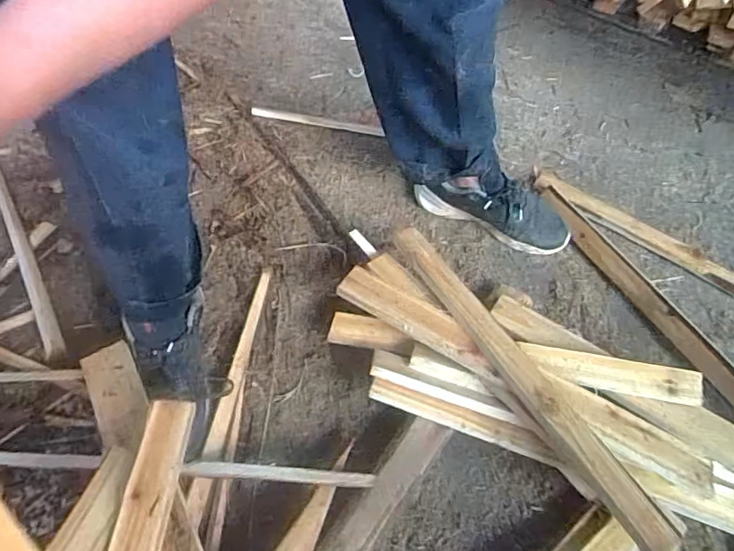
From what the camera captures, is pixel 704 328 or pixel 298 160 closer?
pixel 704 328

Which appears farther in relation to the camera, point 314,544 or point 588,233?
point 588,233

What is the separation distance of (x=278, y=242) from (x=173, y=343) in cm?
26.7

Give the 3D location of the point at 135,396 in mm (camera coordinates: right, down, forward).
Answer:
(-268, 140, 622)

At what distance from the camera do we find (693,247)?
86.8 cm

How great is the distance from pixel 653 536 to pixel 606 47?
112.0cm

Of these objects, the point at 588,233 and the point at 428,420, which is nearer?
the point at 428,420

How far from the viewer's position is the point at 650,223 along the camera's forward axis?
901mm

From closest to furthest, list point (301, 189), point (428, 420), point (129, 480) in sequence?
point (129, 480), point (428, 420), point (301, 189)

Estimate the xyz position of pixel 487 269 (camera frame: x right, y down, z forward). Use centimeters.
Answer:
(20.2, -1.1, 84.8)

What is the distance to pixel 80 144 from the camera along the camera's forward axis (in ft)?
1.700

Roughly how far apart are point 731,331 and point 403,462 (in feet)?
1.845

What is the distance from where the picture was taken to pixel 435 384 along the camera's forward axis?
66.1cm

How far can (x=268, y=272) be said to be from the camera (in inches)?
32.60

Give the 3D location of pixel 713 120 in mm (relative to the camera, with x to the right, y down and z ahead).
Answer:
(740, -331, 1043)

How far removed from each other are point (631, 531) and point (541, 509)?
12.9 cm

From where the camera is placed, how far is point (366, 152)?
100.9cm

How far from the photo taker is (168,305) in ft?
2.153

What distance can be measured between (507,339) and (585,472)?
0.172 m

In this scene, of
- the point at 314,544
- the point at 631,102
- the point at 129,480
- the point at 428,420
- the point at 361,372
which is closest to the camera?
the point at 129,480

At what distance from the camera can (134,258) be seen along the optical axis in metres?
0.619

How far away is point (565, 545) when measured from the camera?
570mm

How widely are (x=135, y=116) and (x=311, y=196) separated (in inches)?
16.63
